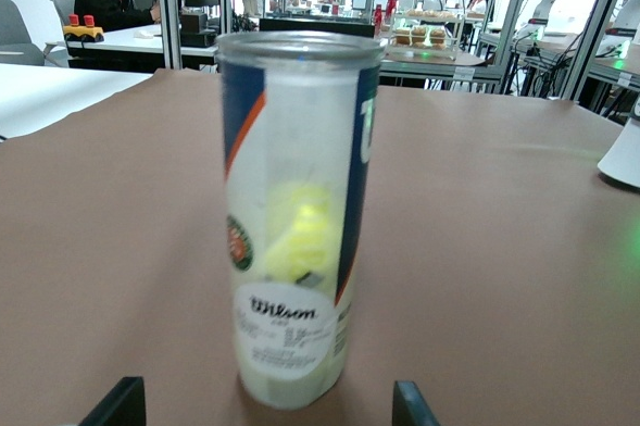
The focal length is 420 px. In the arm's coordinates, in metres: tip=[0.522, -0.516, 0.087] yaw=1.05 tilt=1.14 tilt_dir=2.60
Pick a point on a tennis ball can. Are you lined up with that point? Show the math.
Tennis ball can: pixel (298, 88)
Going straight down, the gripper lands: below the image
Gap right in the image ≈ 0.007 m
Gap up in the image ≈ 0.056 m
Image right, in the arm's axes = (cos(yaw), sin(yaw)) = (cos(1.05), sin(1.05)) = (0.498, 0.867)
Image up, in the arm's axes = (-sin(yaw), cos(yaw)) = (-0.867, 0.498)
Move = gap right × image right + gap up × image up = 0.007 × (0.498, 0.867) + 0.056 × (-0.867, 0.498) = (-0.045, 0.034) m
Goal = tip + move = (0.522, -0.516) + (-0.045, 0.034) = (0.477, -0.482) m
Distance to move = √((-0.045)² + 0.034²) = 0.056 m
Lined up (within 0.02 m)? 0.056 ≥ 0.02, so no
